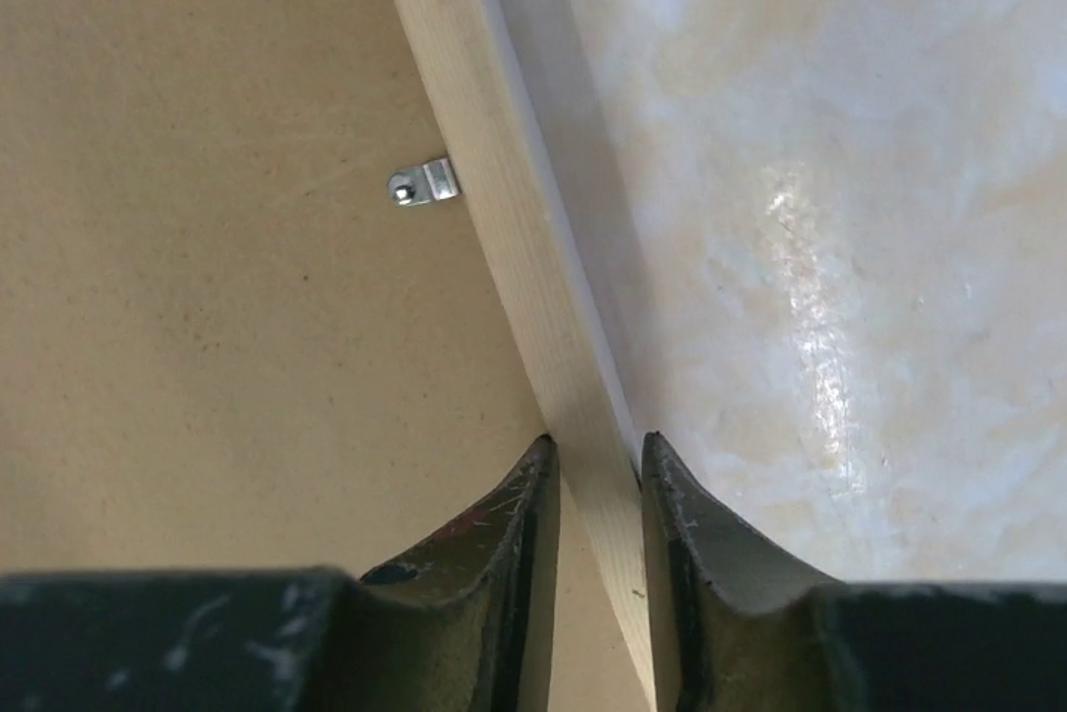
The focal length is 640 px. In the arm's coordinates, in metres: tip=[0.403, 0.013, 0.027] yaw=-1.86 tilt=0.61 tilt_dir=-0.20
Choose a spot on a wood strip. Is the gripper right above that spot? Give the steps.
Wood strip: pixel (457, 33)
Going straight down, the gripper lands at: (604, 448)
Error right in the image ~ -0.028 m
Error up in the image ~ 0.087 m
Image right, in the arm's axes = (cos(yaw), sin(yaw)) = (cos(-1.86), sin(-1.86)) = (-0.285, -0.958)
Image up, in the arm's axes = (-sin(yaw), cos(yaw)) = (0.958, -0.285)
Move = error right * image right + error up * image up = -0.028 * (-0.285, -0.958) + 0.087 * (0.958, -0.285) = (0.091, 0.002) m
Goal = tip + move = (0.403, 0.013) + (0.091, 0.002) = (0.494, 0.015) m
Length of the move = sqrt(0.091**2 + 0.002**2) = 0.091 m
Lined up (within 0.02 m)? 0.091 >= 0.02, so no
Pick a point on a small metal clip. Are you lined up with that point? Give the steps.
Small metal clip: pixel (423, 184)
Going straight down, the gripper lands at: (604, 448)
Error right in the image ~ -0.040 m
Error up in the image ~ 0.059 m
Image right, in the arm's axes = (cos(yaw), sin(yaw)) = (cos(-1.86), sin(-1.86)) = (-0.285, -0.958)
Image up, in the arm's axes = (-sin(yaw), cos(yaw)) = (0.958, -0.285)
Move = error right * image right + error up * image up = -0.040 * (-0.285, -0.958) + 0.059 * (0.958, -0.285) = (0.068, 0.022) m
Goal = tip + move = (0.403, 0.013) + (0.068, 0.022) = (0.471, 0.035) m
Length of the move = sqrt(0.068**2 + 0.022**2) = 0.071 m
Lined up (within 0.02 m)? 0.071 >= 0.02, so no
